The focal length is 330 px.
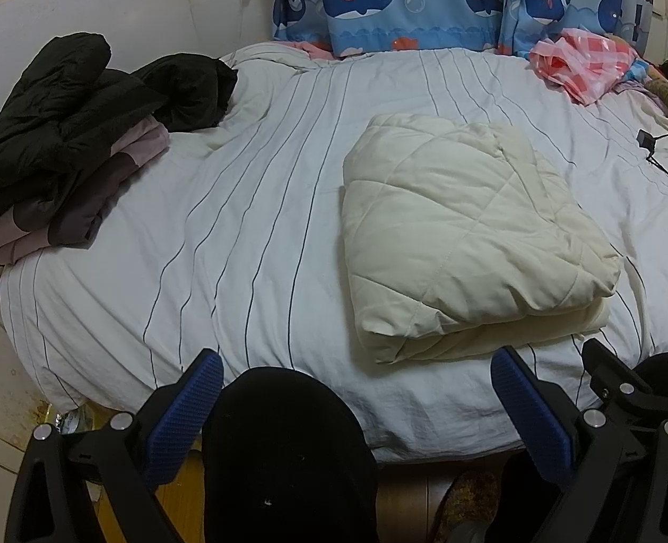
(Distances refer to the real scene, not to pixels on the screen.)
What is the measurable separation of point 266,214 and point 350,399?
322mm

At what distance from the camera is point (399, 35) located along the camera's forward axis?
95.8 centimetres

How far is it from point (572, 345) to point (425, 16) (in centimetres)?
120.1

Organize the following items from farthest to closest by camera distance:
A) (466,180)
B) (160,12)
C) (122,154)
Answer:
(160,12) → (122,154) → (466,180)

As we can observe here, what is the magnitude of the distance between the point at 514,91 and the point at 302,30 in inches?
33.89

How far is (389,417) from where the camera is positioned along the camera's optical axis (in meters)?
0.291

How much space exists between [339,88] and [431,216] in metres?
0.761

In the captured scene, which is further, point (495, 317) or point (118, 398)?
point (118, 398)

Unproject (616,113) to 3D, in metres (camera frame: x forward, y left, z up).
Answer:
(0.588, -0.804, 0.449)

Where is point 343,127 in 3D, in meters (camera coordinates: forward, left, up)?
(0.689, -0.017, 0.325)

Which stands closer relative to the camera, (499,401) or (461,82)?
(499,401)

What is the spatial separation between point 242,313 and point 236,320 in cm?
1.1

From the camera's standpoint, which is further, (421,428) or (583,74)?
(583,74)

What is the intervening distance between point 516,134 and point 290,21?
116.2 centimetres

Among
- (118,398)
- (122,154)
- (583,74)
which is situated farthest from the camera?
(583,74)

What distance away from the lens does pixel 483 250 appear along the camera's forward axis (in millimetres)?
228

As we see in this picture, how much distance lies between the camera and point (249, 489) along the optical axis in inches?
7.37

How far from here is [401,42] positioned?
971 mm

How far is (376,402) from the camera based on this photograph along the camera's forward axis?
29.2 cm

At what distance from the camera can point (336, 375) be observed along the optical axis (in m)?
0.305

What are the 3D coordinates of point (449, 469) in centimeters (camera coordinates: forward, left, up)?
(56.6, -23.3, -42.0)

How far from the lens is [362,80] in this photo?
33.60 inches

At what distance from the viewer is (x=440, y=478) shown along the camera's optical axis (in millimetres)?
559
